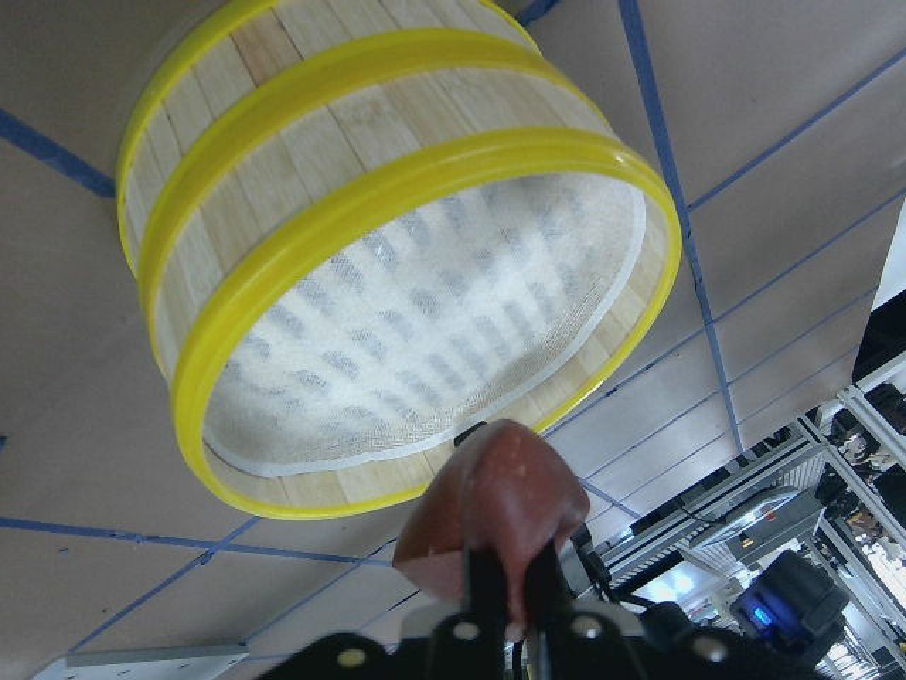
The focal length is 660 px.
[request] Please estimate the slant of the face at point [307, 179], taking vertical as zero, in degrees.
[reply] around 4 degrees
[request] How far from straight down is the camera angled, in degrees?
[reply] around 59 degrees
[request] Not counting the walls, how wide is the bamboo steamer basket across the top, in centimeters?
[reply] around 21.3 centimeters
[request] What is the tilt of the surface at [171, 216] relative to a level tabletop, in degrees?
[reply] around 89 degrees
